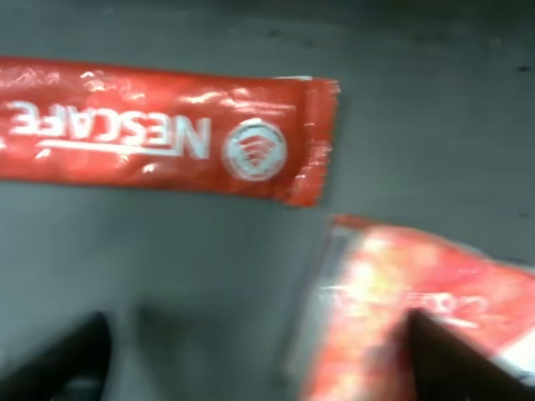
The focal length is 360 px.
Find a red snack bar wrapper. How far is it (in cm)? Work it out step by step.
Position in the image: (16, 118)
Endpoints: (113, 185), (122, 66)
Size in pixels = sqrt((122 - 113)**2 + (185 - 66)**2) = 119 px
Physical size ~ 3.1 cm
Depth = focal length * physical size / size in pixels = 360 * 3.1 / 119 = 9.4 cm
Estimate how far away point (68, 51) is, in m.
0.093
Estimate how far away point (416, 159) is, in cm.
10.7
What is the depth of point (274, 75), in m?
0.099
